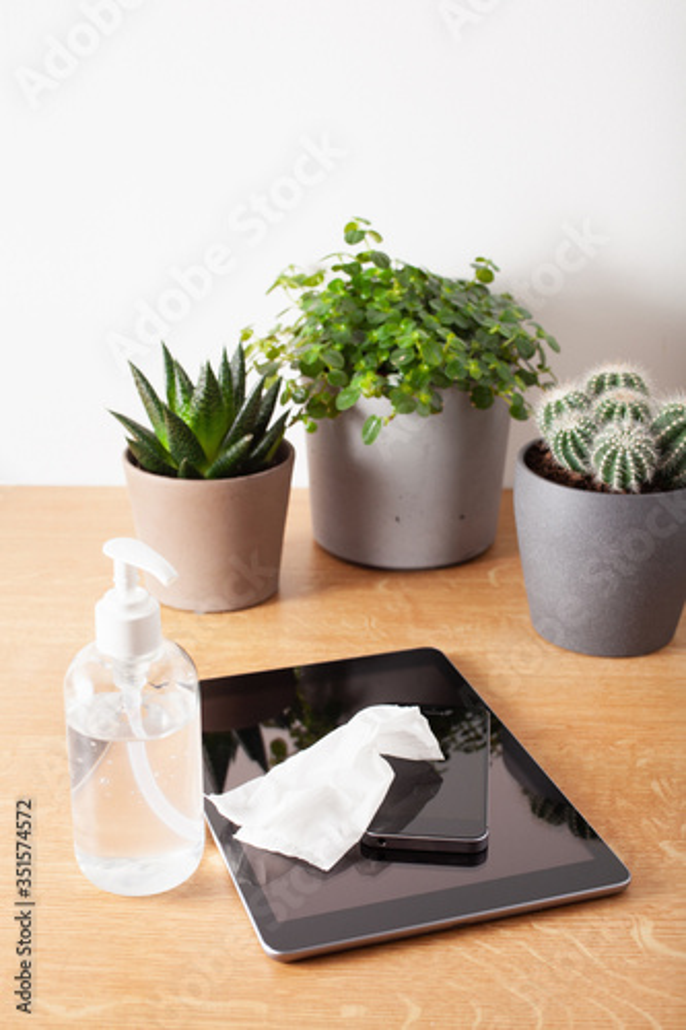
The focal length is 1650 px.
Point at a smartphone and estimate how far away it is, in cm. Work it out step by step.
Position in the image: (439, 790)
Edges: (408, 849), (483, 707)
Span in the image = √((483 - 408)² + (849 - 707)²) = 161 px
Real span ≈ 8.4 cm
Depth = focal length × real span / span in the image = 1650 × 8.4 / 161 = 86.1 cm
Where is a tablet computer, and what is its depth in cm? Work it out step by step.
Position in the image: (371, 876)
Edges: (202, 736), (610, 893)
Span in the image = √((610 - 202)² + (893 - 736)²) = 437 px
Real span ≈ 22.1 cm
Depth = focal length × real span / span in the image = 1650 × 22.1 / 437 = 83.4 cm
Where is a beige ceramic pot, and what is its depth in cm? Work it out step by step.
Position in the image: (215, 534)
Edges: (134, 522), (281, 542)
Span in the image = √((281 - 134)² + (542 - 522)²) = 148 px
Real span ≈ 9.6 cm
Depth = focal length × real span / span in the image = 1650 × 9.6 / 148 = 107.0 cm
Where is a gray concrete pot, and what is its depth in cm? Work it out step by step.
Position in the image: (408, 485)
Edges: (312, 507), (503, 462)
Span in the image = √((503 - 312)² + (507 - 462)²) = 196 px
Real span ≈ 13.7 cm
Depth = focal length × real span / span in the image = 1650 × 13.7 / 196 = 115.3 cm
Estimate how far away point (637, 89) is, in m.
1.195
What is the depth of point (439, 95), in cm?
120.0
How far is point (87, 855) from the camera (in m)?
0.824
